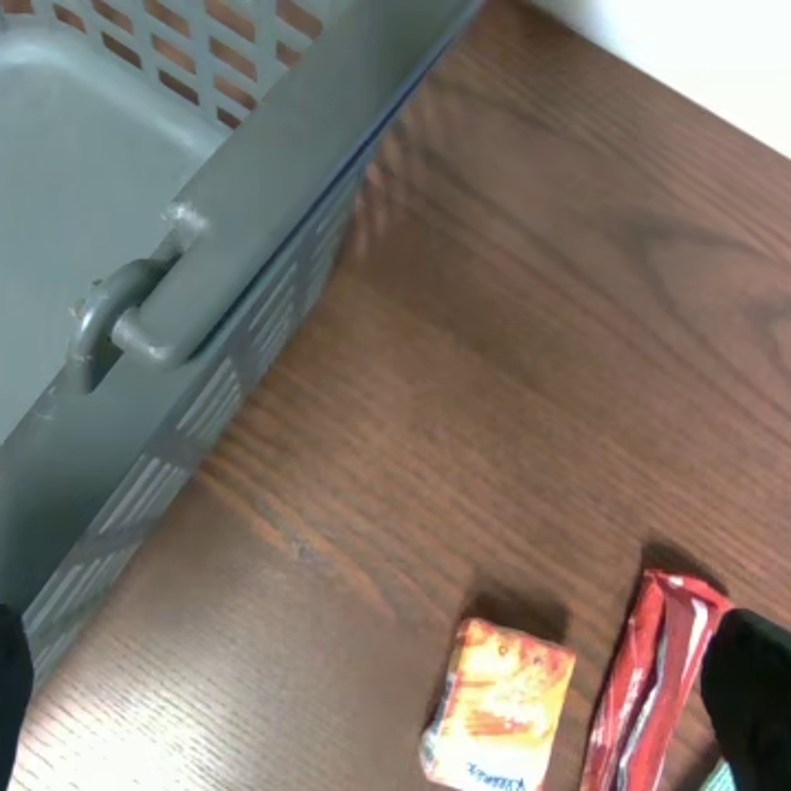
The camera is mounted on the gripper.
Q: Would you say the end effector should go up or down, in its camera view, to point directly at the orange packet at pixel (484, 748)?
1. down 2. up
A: 1
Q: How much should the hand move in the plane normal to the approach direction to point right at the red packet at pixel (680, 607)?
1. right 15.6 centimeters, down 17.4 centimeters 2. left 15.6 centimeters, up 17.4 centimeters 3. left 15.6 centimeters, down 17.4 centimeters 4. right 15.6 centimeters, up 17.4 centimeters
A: 1
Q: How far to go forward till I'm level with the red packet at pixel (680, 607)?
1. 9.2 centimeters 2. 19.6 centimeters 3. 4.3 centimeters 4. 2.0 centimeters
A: 2
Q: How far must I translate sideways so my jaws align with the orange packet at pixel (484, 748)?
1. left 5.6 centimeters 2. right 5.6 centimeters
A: 2
